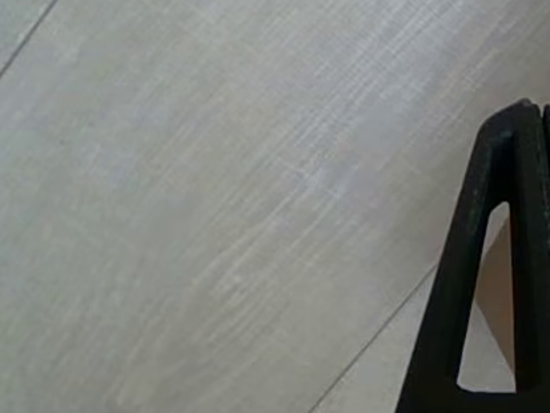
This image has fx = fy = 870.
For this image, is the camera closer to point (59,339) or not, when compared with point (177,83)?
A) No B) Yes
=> A
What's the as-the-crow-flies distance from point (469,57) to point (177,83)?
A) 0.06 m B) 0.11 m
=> B
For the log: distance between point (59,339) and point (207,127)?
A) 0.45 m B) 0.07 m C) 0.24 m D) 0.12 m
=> D
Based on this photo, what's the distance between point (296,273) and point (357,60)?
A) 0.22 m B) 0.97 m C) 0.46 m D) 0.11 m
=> D
